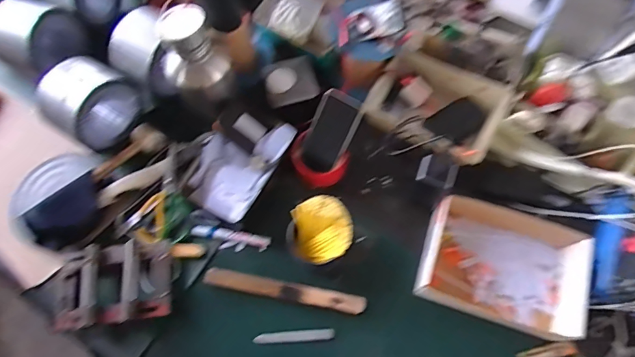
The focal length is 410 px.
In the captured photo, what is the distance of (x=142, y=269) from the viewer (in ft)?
2.41

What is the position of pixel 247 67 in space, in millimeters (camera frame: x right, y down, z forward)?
(-140, -222, 812)

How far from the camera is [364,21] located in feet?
2.44

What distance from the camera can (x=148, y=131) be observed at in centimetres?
79.1

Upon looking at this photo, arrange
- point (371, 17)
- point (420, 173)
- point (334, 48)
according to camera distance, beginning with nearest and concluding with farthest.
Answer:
1. point (420, 173)
2. point (371, 17)
3. point (334, 48)

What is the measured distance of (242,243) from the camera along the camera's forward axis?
2.507 ft

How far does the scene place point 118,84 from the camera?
2.500ft

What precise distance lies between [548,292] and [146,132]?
0.79m

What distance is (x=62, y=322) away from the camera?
0.71 meters

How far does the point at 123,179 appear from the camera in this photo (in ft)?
2.57

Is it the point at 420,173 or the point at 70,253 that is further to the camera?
the point at 70,253

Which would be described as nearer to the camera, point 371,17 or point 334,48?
point 371,17

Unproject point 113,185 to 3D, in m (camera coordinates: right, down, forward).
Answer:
(-0.392, 0.014, 0.778)

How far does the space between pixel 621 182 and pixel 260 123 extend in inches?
25.64

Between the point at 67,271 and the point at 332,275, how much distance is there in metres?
0.48

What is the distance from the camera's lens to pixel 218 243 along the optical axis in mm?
767

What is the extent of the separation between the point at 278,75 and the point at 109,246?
465mm

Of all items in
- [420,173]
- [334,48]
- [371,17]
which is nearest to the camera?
[420,173]

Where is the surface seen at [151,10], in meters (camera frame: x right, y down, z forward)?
(-0.332, -0.335, 0.809)

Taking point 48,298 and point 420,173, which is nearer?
point 420,173

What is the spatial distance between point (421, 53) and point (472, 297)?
489mm

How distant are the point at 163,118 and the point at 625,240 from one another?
899mm

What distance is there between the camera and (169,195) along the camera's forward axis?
788mm
